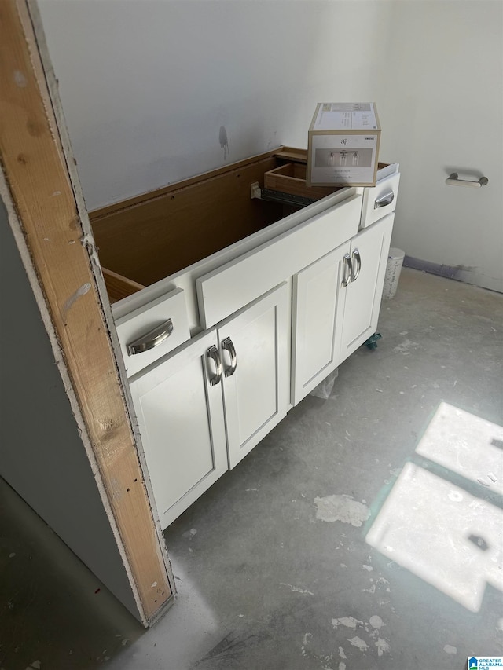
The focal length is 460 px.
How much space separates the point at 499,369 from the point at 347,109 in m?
1.27

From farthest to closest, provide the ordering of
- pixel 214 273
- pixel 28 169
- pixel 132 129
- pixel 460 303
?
pixel 460 303, pixel 132 129, pixel 214 273, pixel 28 169

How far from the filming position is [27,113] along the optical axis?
536 mm

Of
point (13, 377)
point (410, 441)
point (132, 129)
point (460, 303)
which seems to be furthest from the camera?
point (460, 303)

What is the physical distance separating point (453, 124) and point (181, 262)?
1.69m

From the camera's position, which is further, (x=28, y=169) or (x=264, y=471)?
(x=264, y=471)

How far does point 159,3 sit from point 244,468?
1.47 meters

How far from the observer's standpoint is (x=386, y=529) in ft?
4.63

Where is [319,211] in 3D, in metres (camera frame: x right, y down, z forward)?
(0.21, -0.39, 1.45)

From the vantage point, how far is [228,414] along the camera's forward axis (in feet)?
4.42

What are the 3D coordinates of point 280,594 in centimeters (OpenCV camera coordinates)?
(8, 71, 126)

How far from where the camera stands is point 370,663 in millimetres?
1119

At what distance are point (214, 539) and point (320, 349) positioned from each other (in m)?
0.74

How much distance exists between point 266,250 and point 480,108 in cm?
172

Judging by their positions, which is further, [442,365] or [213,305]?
[442,365]

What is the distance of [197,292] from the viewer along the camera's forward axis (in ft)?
3.62

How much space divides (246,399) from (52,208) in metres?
0.93

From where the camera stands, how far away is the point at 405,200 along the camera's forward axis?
2.69 meters

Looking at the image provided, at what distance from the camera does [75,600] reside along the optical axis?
1265 millimetres

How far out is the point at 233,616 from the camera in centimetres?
121

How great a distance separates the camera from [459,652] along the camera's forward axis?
3.74 ft

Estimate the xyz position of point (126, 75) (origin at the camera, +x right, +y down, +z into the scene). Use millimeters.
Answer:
(-363, -750, 1327)

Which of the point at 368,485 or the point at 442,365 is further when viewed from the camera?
the point at 442,365
